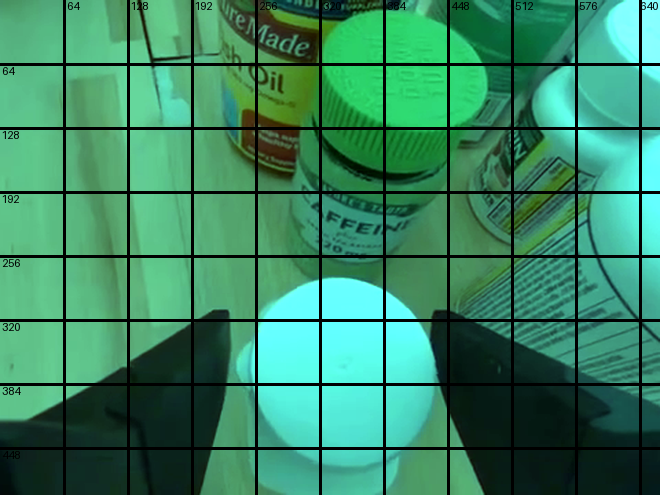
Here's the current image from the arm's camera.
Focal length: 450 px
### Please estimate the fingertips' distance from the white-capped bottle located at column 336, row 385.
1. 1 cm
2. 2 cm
2

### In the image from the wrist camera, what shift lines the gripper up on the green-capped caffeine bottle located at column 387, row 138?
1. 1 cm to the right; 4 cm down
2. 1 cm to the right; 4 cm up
2

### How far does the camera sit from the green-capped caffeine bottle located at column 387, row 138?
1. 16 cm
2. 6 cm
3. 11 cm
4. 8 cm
3

